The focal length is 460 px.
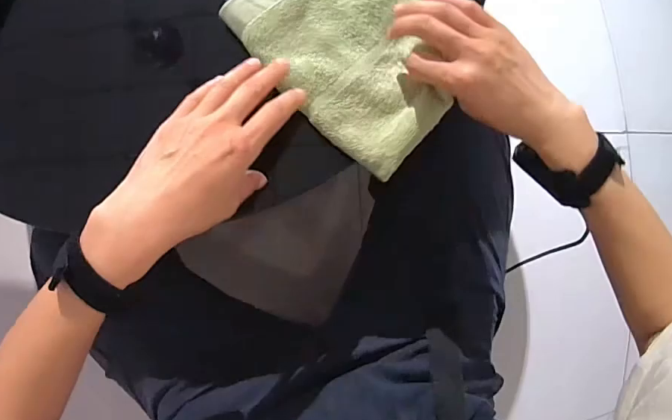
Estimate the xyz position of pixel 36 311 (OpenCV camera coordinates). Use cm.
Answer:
(-19.1, 6.8, 24.6)

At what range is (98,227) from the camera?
25.2 cm

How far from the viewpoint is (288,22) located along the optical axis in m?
0.362

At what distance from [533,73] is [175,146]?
10.38 inches

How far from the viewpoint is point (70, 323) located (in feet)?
0.806

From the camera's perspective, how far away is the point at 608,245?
0.331 metres

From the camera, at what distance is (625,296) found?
1.104 feet

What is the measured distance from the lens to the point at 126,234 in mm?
251

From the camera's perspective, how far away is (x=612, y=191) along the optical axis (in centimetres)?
30.8

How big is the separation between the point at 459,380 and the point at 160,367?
33.5 cm

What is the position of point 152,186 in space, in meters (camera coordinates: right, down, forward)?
(-0.111, -0.015, 0.263)

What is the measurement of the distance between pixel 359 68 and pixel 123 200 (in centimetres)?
22.2

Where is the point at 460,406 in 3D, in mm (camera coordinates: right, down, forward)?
(124, 185, 399)

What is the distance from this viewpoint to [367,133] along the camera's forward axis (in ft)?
1.213

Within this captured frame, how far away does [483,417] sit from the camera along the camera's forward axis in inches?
16.02
